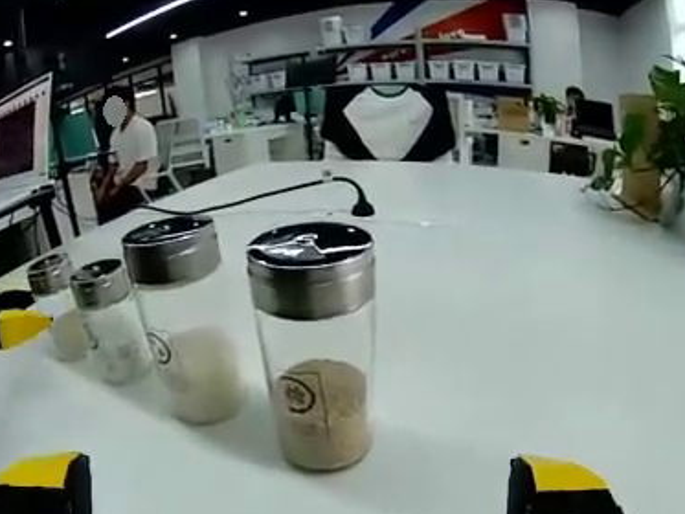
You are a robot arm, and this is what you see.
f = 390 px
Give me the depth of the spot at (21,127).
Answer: 609 mm
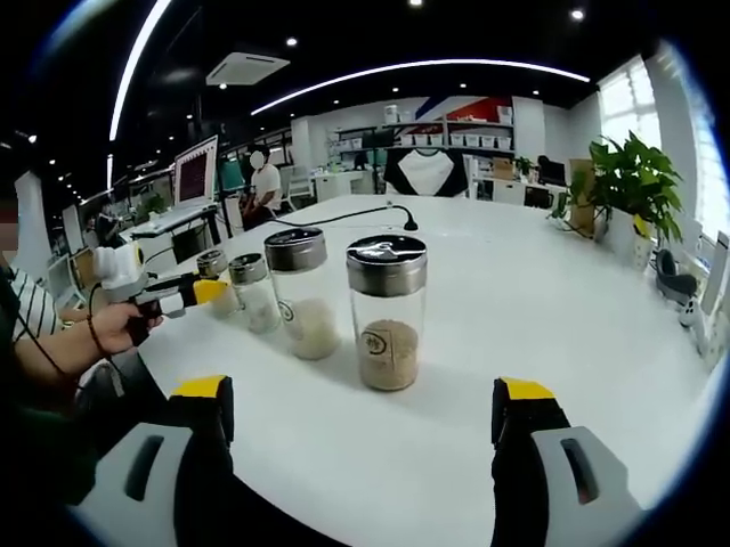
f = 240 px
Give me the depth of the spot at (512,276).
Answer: 347 mm
